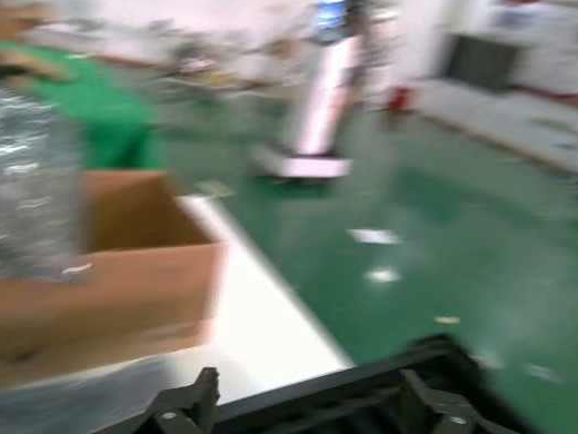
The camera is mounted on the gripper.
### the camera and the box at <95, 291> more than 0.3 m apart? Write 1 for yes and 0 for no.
1

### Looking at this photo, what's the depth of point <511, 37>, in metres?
Roughly 7.56 m.

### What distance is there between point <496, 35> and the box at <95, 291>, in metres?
Around 8.92 m, point to point.

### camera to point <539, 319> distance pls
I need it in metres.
Roughly 2.59 m from the viewpoint.

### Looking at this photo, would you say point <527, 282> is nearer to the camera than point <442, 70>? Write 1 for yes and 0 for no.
1

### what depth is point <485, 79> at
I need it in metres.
The depth is 7.80 m.

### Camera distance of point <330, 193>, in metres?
Approximately 3.65 m.

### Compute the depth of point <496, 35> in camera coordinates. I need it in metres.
Close to 7.76 m.

